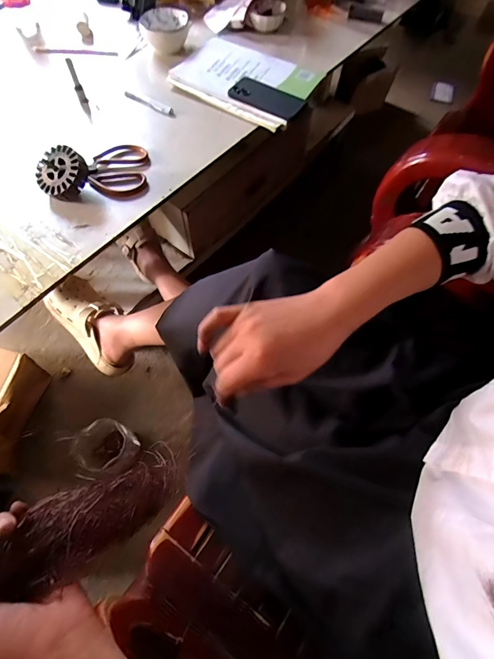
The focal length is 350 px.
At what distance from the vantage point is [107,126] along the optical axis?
74.2 centimetres

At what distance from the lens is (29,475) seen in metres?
0.85

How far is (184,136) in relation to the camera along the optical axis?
0.71 m

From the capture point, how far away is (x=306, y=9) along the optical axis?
934 millimetres

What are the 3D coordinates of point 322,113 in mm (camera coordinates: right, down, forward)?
(260, -737, 1211)

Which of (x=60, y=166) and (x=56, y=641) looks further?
(x=60, y=166)

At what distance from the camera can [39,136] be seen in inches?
28.96

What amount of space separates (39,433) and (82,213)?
1.895ft

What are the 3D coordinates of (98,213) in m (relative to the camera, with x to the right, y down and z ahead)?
(-0.258, -0.201, 0.615)

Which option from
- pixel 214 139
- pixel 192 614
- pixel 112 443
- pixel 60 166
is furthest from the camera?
pixel 112 443

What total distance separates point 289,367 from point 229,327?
0.221 feet

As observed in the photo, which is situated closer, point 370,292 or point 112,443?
point 370,292

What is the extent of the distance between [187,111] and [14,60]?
55.2 centimetres

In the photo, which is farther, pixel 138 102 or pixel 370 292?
pixel 138 102

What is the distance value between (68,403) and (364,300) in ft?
2.80

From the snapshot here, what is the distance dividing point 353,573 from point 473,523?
0.663ft

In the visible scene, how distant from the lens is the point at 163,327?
0.62 m

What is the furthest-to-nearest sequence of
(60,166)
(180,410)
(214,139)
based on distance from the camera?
(180,410) → (214,139) → (60,166)

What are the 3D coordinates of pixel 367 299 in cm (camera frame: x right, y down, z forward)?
(10.4, -2.6, 30.8)

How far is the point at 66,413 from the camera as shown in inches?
35.66

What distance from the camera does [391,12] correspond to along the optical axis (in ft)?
3.12

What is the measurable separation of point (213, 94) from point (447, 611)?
2.947 feet

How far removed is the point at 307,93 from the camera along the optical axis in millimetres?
764
